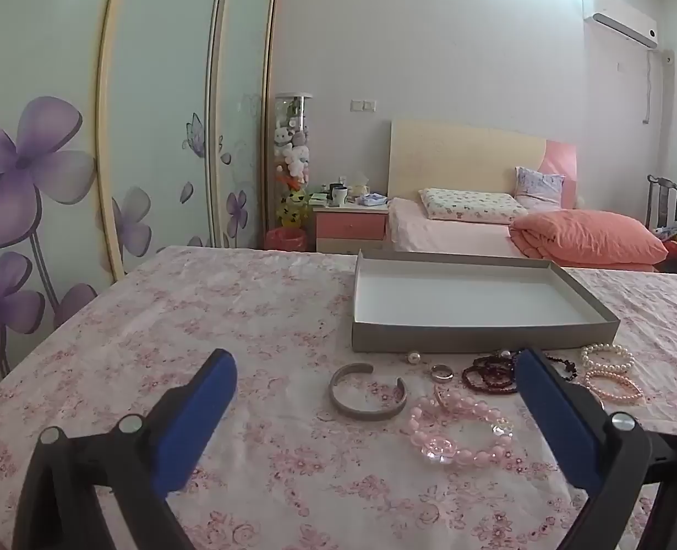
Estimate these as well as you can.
The point at [230, 49] and the point at [448, 316]: which of them is farther from the lens? the point at [230, 49]
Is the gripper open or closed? It is open.
Taking the point at [178, 32] as the closer one, how much farther is the point at [442, 118]? No need to be exact. 46 in
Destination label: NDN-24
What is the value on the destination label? The destination label is NDN-24.
Which object, the open cuff located at [368, 392] or the point at [256, 501], has more distance to the camera? the open cuff located at [368, 392]
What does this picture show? A robot gripper is over a bed or table covered in pink floral cloth, with bracelets, a ring and a shallow grey box on it, and a bedroom behind.
